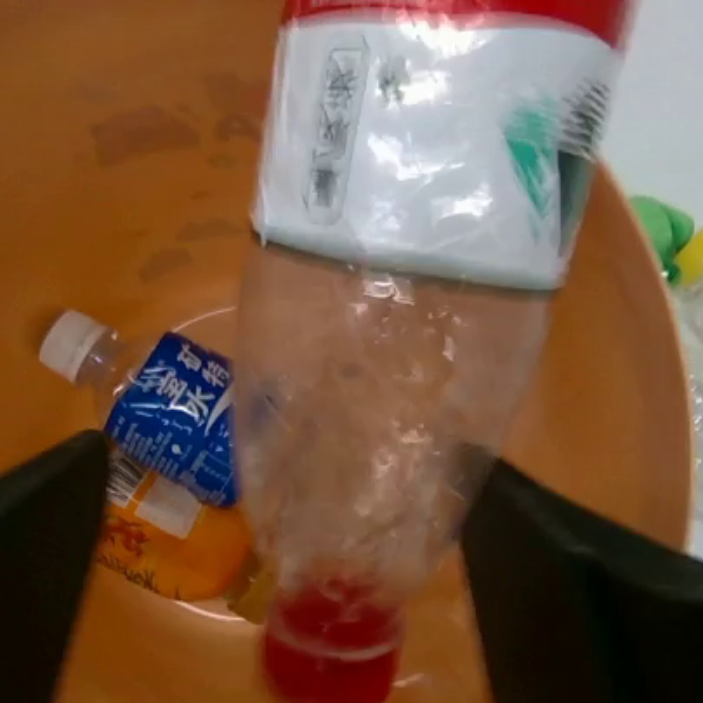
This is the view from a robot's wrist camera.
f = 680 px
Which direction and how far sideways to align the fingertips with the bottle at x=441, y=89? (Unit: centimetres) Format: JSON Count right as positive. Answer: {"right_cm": 2.6}
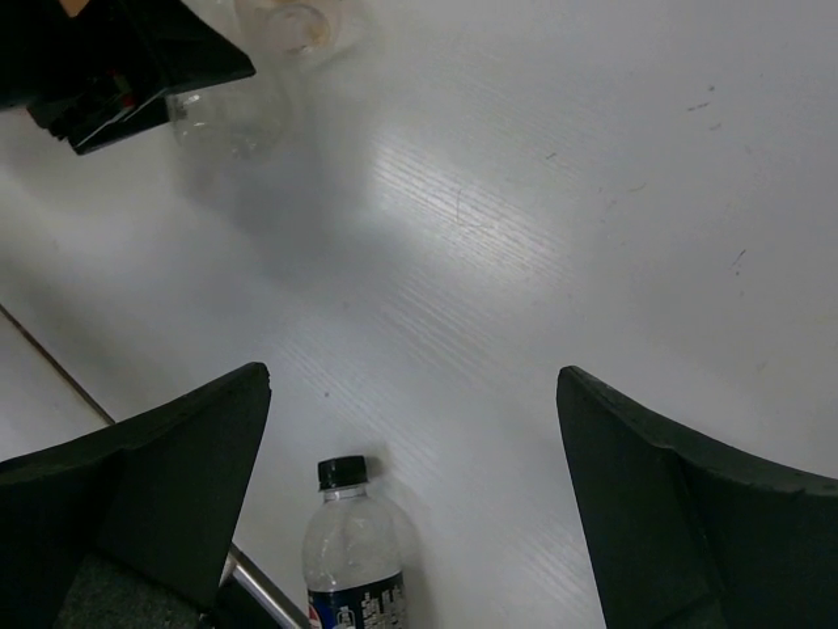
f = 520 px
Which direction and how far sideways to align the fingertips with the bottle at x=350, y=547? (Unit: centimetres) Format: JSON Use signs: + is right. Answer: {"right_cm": -4.0}
